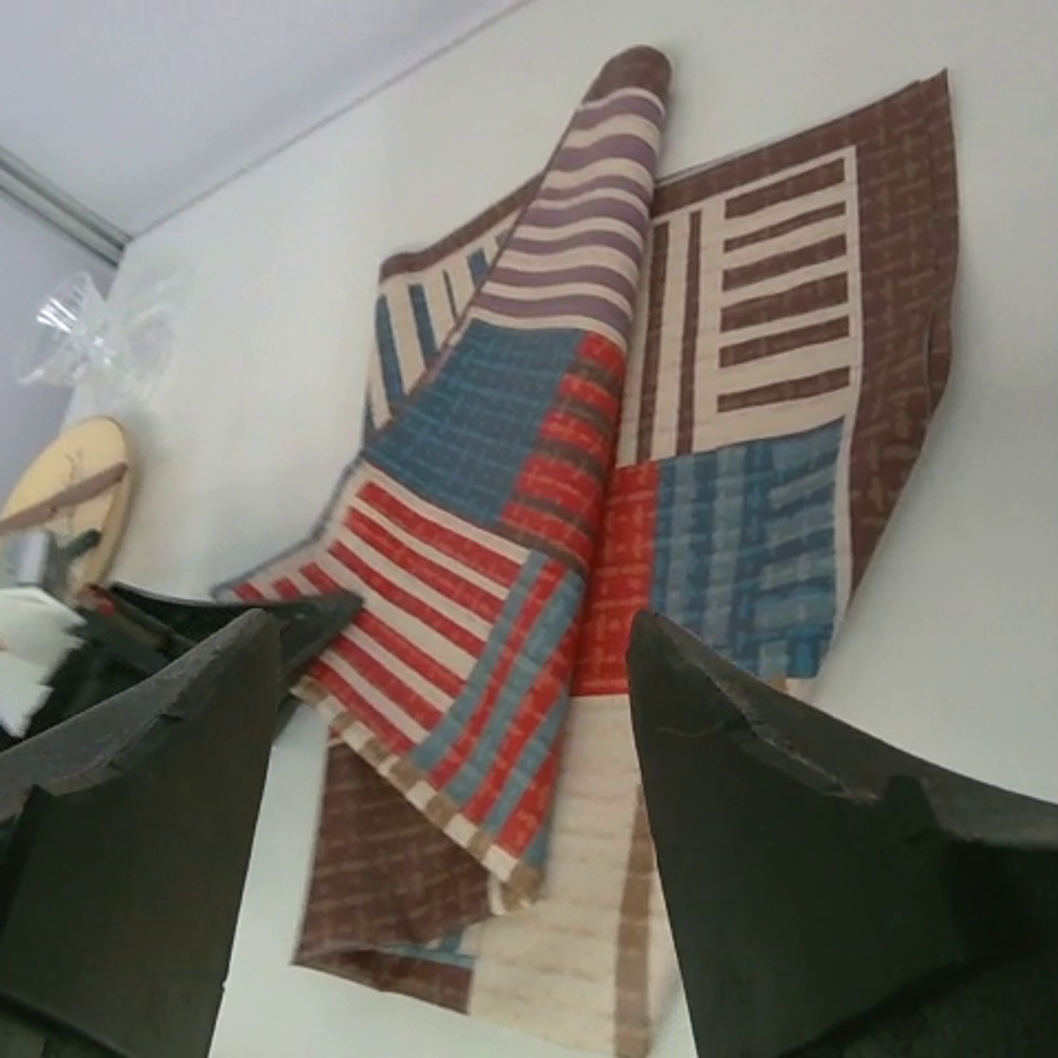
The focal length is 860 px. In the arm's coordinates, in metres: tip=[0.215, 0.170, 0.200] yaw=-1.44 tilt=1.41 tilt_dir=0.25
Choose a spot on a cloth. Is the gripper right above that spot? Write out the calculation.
Cloth: pixel (657, 395)
Going straight down, the gripper lands at: (794, 791)
Gap right in the picture ≈ -0.032 m
Gap up in the picture ≈ 0.181 m
Picture right, in the arm's axes = (cos(yaw), sin(yaw)) = (cos(-1.44), sin(-1.44)) = (0.130, -0.991)
Picture up, in the arm's axes = (-sin(yaw), cos(yaw)) = (0.991, 0.130)
Move = gap right × picture right + gap up × picture up = -0.032 × (0.130, -0.991) + 0.181 × (0.991, 0.130) = (0.175, 0.055) m
New position = tip + move = (0.215, 0.170) + (0.175, 0.055) = (0.390, 0.225) m
Distance to move = √(0.175² + 0.055²) = 0.183 m
Lined up (within 0.02 m)? 0.183 ≥ 0.02, so no
